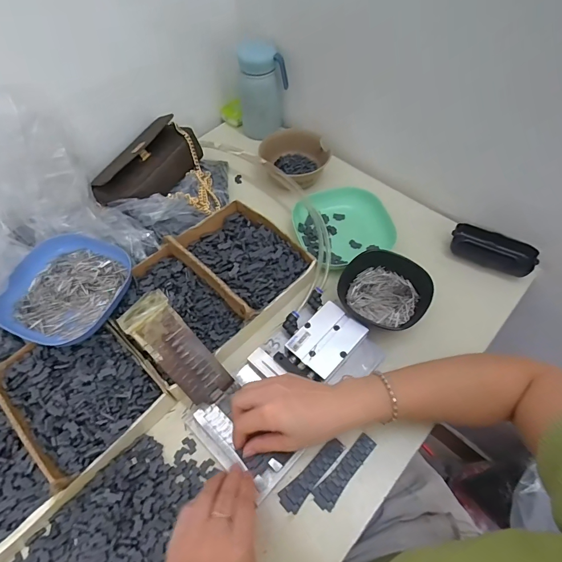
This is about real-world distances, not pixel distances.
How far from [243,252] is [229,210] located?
8.0 cm

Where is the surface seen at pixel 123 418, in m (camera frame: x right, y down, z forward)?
(-0.168, 0.147, 0.397)

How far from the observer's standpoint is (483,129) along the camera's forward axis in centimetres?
37.8

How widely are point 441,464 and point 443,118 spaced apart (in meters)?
0.840

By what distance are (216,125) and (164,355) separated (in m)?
0.487

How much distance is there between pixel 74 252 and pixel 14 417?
203 millimetres

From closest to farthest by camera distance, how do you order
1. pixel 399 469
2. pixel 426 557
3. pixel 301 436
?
pixel 426 557
pixel 301 436
pixel 399 469

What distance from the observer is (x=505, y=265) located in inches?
19.86

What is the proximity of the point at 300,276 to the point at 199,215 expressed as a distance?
187 millimetres

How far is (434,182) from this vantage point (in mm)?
526

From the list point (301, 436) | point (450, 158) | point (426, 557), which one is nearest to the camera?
point (426, 557)

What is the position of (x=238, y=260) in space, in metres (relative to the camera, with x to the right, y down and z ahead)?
(-0.058, -0.029, 0.509)

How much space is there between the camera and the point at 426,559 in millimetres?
288

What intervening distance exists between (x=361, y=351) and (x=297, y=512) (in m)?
0.185

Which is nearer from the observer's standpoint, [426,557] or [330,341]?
[426,557]

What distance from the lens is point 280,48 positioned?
0.616 m

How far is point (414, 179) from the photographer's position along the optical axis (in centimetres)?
56.4

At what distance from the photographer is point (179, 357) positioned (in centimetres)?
40.4

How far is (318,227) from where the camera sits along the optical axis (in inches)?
20.13

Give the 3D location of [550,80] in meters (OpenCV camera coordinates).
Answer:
(0.189, -0.140, 0.259)

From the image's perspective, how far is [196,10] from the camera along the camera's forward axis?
23.66 inches

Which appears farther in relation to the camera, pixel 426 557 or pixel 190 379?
pixel 190 379

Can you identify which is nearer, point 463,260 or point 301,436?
point 301,436
